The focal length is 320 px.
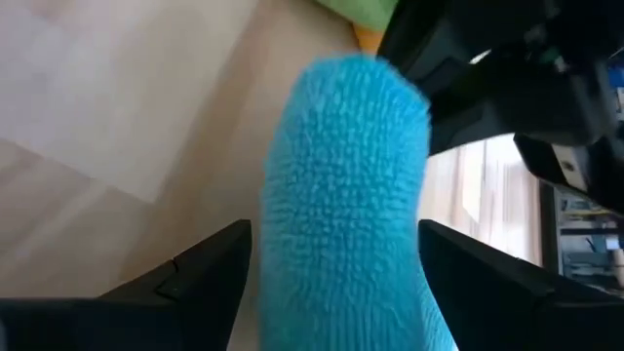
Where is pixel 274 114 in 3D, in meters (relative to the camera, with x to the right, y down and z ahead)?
(-0.016, -0.028, 0.140)

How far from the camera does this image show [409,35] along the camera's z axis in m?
0.10

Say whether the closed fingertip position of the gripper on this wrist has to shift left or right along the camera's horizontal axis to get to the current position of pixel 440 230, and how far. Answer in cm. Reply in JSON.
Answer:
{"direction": "right", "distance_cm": 2.9}

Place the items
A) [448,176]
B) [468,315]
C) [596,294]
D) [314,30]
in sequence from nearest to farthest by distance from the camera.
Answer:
1. [596,294]
2. [468,315]
3. [314,30]
4. [448,176]

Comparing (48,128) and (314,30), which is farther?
(314,30)

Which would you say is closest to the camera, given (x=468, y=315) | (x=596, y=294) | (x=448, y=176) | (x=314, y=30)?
(x=596, y=294)

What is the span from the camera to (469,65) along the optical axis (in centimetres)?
10.7

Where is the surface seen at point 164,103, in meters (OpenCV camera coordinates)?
(-0.050, -0.025, 0.107)

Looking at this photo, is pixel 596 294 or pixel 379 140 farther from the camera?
pixel 379 140

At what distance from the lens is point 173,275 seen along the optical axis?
2.60 inches

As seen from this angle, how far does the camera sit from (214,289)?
77 millimetres

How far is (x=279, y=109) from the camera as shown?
0.468 ft

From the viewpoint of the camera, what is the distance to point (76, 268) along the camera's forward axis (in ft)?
0.28

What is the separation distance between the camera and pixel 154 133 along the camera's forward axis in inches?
4.08

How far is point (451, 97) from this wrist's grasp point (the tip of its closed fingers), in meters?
0.06

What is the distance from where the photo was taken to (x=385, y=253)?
0.08 metres

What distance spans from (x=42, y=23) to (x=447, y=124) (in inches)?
5.04

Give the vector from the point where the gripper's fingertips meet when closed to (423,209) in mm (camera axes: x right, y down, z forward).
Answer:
(70, 5, 117)

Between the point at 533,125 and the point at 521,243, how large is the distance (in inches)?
14.11

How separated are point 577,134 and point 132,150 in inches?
5.76

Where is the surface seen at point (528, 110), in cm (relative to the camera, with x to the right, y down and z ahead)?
(7.4, -2.2, 10.6)

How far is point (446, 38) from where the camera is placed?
9.7cm

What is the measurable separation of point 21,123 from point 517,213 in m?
0.47

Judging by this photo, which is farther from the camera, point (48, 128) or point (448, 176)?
point (448, 176)

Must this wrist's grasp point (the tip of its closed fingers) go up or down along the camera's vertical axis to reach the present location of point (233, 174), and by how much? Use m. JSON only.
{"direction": "up", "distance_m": 0.020}

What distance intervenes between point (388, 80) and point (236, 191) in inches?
2.72

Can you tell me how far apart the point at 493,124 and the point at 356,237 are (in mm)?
72
